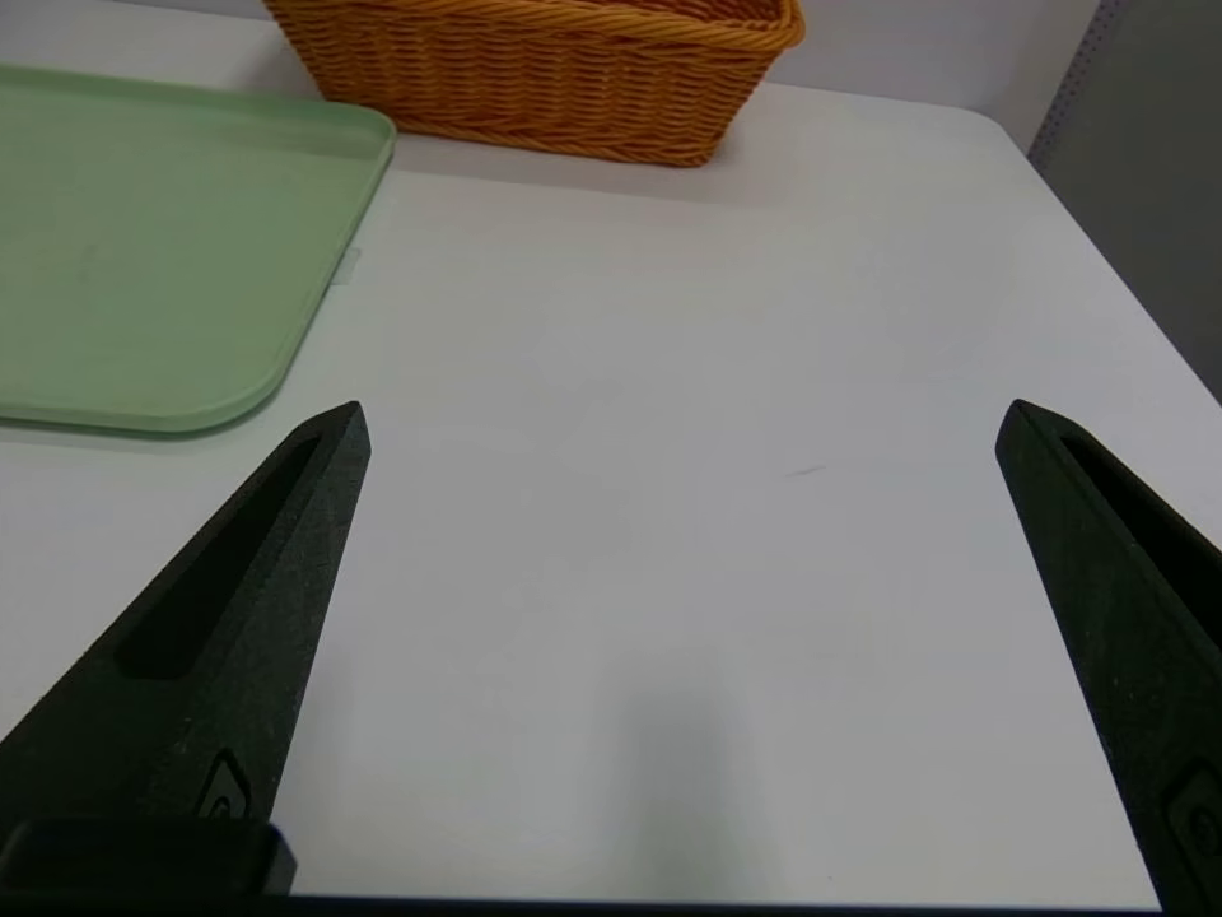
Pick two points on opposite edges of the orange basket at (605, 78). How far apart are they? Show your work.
Real size ~ 24.1 cm
Opposite edges: (316, 82), (758, 82)
Apparent size = 758 - 316 = 442 px
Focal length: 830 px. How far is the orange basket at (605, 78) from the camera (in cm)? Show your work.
Depth = focal length * real size / apparent size = 830 * 24.1 / 442 = 45.3 cm
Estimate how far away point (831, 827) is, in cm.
21.1
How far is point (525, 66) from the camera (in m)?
0.427
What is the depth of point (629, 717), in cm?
22.7
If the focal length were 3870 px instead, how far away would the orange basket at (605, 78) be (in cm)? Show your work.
Depth = focal length * real size / apparent size = 3870 * 24.1 / 442 = 211.0 cm
